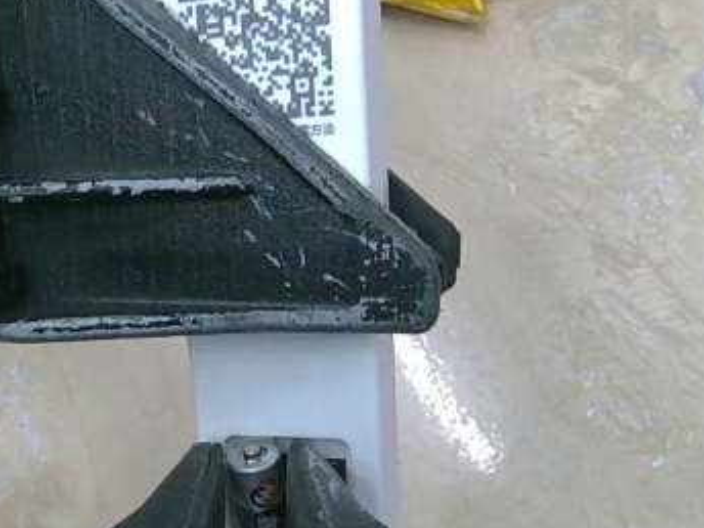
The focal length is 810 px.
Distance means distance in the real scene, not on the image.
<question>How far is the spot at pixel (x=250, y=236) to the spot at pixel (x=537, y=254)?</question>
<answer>252 mm</answer>
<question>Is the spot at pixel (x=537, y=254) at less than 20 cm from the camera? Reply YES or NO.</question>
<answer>NO</answer>
